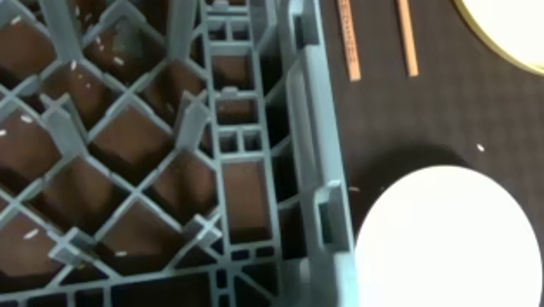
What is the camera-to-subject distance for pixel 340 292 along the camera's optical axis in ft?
0.783

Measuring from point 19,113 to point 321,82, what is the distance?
0.540 ft

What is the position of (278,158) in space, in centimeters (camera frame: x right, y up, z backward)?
(0.5, -0.3, -33.0)

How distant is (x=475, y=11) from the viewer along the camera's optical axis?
390 mm

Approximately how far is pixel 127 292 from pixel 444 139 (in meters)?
0.215

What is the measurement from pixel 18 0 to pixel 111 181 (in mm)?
104

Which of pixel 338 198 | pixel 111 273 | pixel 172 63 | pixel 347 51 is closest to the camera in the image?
pixel 338 198

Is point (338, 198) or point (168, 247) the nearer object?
point (338, 198)

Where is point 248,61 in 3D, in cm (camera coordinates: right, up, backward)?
(-1.2, 5.5, -34.4)

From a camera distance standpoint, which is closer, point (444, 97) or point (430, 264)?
point (430, 264)

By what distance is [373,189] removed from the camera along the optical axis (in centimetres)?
35.4

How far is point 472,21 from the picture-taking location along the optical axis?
385 millimetres

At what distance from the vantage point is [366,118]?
36.2 centimetres

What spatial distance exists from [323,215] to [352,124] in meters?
0.114

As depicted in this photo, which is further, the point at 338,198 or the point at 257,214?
the point at 257,214

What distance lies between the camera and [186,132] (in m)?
0.285

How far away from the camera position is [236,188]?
0.329m

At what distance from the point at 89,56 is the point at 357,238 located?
7.08 inches

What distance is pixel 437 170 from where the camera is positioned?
1.069ft

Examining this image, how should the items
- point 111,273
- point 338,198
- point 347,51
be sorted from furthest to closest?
point 347,51 > point 111,273 > point 338,198

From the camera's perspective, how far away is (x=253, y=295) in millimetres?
318

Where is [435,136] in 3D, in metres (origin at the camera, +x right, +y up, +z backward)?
(0.111, 0.012, -0.370)

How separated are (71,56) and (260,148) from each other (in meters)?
0.108
